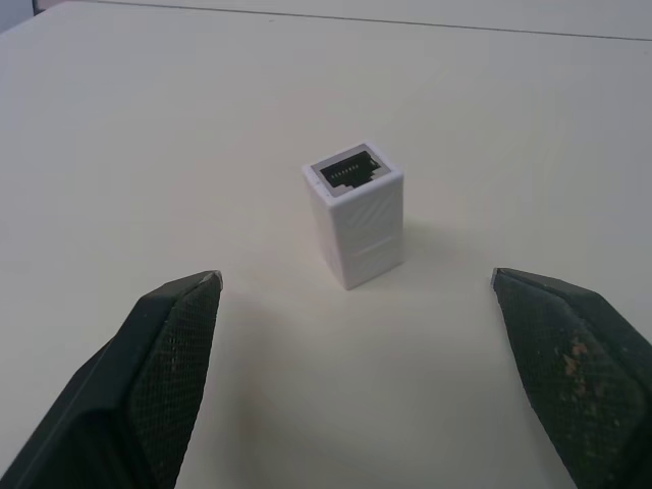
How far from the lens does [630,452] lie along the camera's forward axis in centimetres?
5.7

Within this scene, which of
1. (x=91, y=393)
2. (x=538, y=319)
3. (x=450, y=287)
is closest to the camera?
(x=91, y=393)

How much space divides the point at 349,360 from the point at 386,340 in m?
0.011

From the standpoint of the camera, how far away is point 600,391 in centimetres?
6.1

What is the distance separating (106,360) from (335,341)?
5.7 centimetres

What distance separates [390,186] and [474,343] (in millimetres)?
44

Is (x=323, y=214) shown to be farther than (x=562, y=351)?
Yes

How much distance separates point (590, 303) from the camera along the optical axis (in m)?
0.070

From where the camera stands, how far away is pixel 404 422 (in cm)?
8.8

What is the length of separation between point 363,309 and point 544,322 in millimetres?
46

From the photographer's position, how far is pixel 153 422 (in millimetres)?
62

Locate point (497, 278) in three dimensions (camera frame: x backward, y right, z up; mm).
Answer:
(-100, 43, -8)

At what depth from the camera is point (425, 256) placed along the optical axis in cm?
11.7

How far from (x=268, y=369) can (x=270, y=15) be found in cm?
22.9

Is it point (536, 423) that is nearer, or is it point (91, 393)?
point (91, 393)

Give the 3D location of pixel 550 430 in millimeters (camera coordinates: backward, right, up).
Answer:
(-73, 41, -34)

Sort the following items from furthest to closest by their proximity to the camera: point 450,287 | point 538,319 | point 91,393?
point 450,287, point 538,319, point 91,393

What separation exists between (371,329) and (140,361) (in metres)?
0.060

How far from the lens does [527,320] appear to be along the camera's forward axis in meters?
0.083

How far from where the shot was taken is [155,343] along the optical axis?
63 mm

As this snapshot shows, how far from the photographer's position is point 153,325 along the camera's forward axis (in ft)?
0.216

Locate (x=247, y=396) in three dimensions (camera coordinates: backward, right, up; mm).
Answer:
(-94, -19, -35)

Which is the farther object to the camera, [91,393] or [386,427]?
[386,427]
